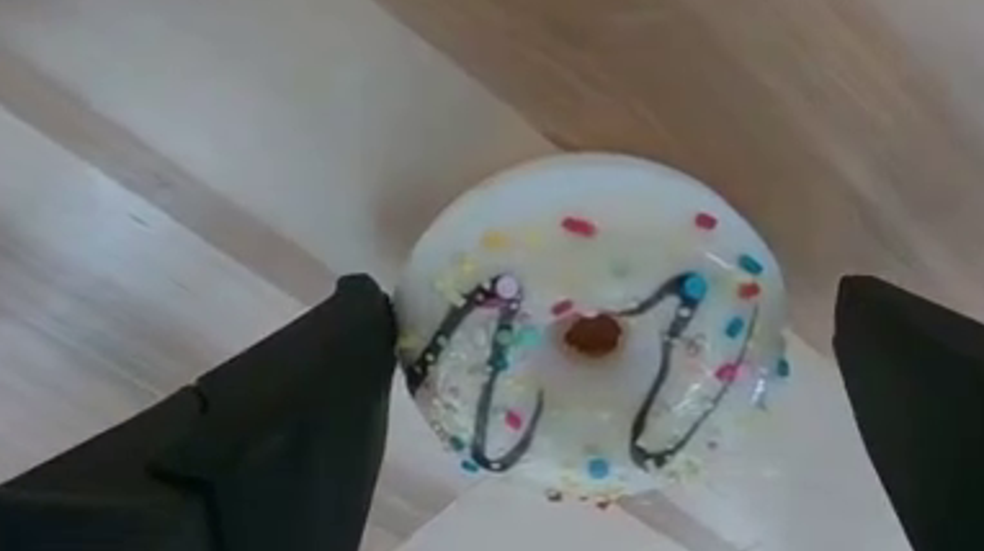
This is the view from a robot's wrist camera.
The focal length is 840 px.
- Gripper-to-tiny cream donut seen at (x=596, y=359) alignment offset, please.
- Left: 0.4 cm and down: 0.4 cm.
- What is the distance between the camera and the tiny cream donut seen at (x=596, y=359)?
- 10.5 cm.
